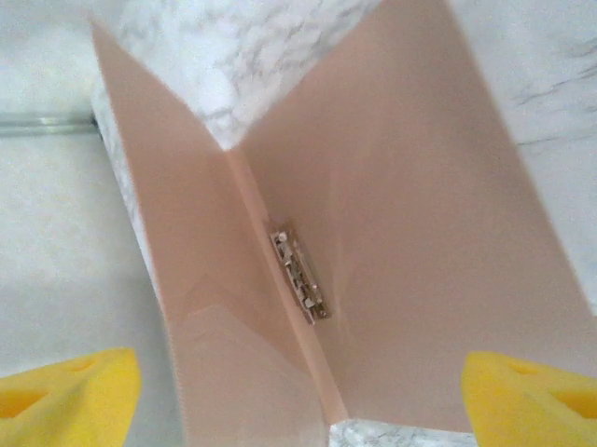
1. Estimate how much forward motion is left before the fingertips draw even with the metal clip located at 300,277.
Something like 243 mm.
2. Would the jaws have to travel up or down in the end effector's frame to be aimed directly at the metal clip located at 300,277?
It's down.
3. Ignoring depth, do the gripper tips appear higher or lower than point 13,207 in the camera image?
In the camera image, the gripper tips appear lower than point 13,207.
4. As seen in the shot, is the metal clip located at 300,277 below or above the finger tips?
In the shot, the metal clip located at 300,277 is above the finger tips.
